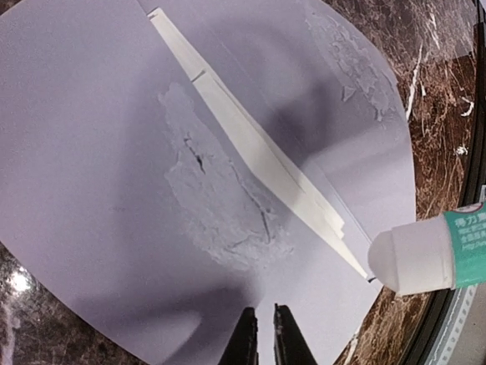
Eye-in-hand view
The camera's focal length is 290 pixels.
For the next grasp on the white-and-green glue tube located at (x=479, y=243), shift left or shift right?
right
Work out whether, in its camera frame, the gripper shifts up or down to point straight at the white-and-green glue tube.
up
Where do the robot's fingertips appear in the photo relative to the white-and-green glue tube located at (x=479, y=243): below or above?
below
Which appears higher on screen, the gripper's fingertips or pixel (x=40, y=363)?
the gripper's fingertips
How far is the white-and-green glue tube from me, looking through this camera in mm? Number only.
56
